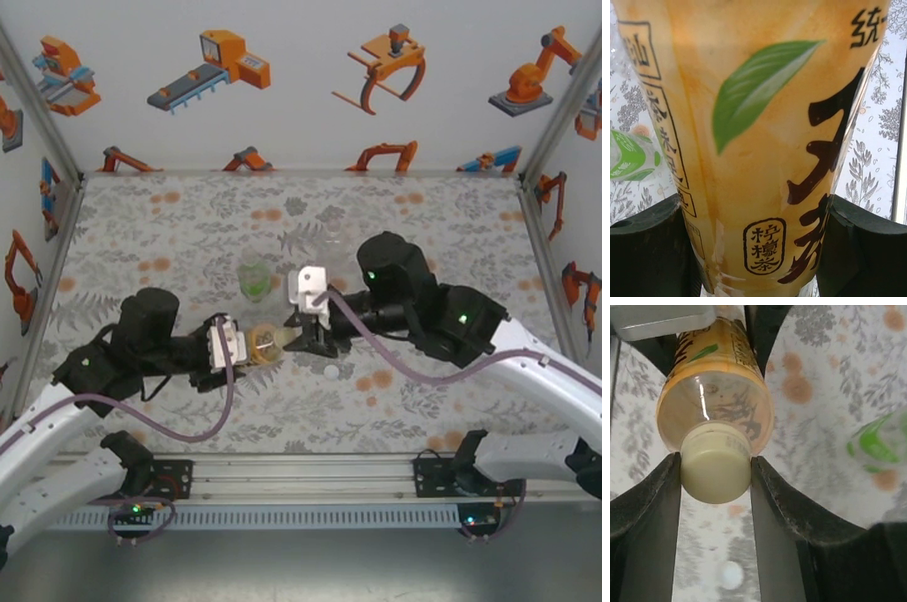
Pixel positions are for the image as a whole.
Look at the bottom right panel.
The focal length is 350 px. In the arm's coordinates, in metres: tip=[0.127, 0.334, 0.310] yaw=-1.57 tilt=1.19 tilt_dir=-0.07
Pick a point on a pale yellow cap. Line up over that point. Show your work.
Pale yellow cap: at (716, 465)
Where the gripper would land: (716, 462)
Gap right in the picture ≈ -0.002 m
Gap up in the picture ≈ -0.003 m
Picture right, in the arm's axes = (cos(yaw), sin(yaw)) = (cos(-1.57), sin(-1.57)) = (0.001, -1.000)
Picture up, in the arm's axes = (-sin(yaw), cos(yaw)) = (1.000, 0.001)
Move = gap right × picture right + gap up × picture up = -0.002 × (0.001, -1.000) + (-0.003) × (1.000, 0.001) = (-0.003, 0.002) m
Goal = tip + move = (0.127, 0.334) + (-0.003, 0.002) = (0.124, 0.336) m
Distance to move = √((-0.003)² + 0.002²) = 0.004 m
Lined up to begin with (within 0.02 m)? 0.004 < 0.02, so yes
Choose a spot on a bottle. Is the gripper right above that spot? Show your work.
Bottle: at (714, 389)
Where the gripper would land: (716, 462)
Gap right in the picture ≈ -0.001 m
Gap up in the picture ≈ 0.037 m
Picture right, in the arm's axes = (cos(yaw), sin(yaw)) = (cos(-1.57), sin(-1.57)) = (0.001, -1.000)
Picture up, in the arm's axes = (-sin(yaw), cos(yaw)) = (1.000, 0.001)
Move = gap right × picture right + gap up × picture up = -0.001 × (0.001, -1.000) + 0.037 × (1.000, 0.001) = (0.037, 0.001) m
Goal = tip + move = (0.127, 0.334) + (0.037, 0.001) = (0.164, 0.335) m
Distance to move = √(0.037² + 0.001²) = 0.037 m
Lined up (within 0.02 m)? 0.037 ≥ 0.02, so no
